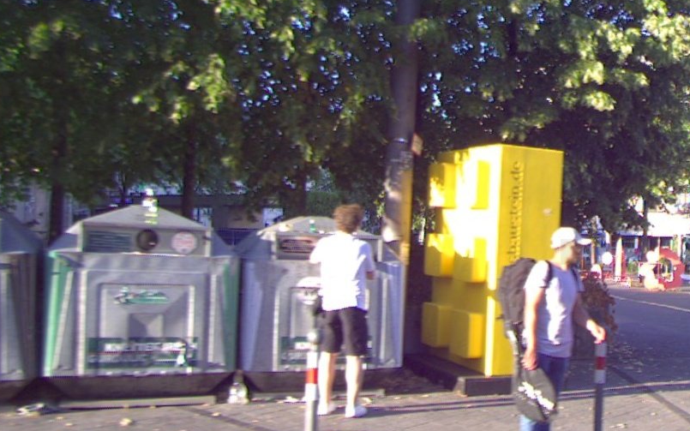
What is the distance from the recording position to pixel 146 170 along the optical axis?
9.58 metres

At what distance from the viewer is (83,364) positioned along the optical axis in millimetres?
7327

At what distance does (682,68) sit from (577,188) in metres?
1.97

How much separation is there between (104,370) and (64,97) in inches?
114

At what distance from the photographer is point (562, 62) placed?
9.09 meters

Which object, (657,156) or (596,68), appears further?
(657,156)

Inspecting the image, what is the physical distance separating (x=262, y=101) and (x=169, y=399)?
10.6 ft

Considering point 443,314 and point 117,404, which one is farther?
point 443,314

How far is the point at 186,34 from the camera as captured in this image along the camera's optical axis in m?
8.32

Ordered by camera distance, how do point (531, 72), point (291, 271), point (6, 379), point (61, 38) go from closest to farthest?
point (6, 379) → point (291, 271) → point (61, 38) → point (531, 72)

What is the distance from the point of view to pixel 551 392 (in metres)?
6.15

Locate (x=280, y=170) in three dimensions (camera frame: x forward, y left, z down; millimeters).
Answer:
(9888, 677, -482)

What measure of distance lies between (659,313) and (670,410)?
11935mm

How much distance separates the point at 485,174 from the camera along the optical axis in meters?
8.44

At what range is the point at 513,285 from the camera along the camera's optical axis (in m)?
5.95

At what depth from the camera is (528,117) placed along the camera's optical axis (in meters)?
9.31

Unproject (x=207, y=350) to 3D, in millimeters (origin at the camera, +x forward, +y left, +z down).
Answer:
(7552, 1129, 1109)

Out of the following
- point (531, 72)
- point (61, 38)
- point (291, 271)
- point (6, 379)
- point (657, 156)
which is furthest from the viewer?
point (657, 156)

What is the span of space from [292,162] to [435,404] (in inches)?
135

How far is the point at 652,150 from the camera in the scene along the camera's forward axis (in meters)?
10.6

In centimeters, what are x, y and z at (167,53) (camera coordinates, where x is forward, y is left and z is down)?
(846, 159, -144)

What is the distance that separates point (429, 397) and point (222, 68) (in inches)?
139

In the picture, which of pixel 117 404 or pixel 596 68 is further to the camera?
pixel 596 68
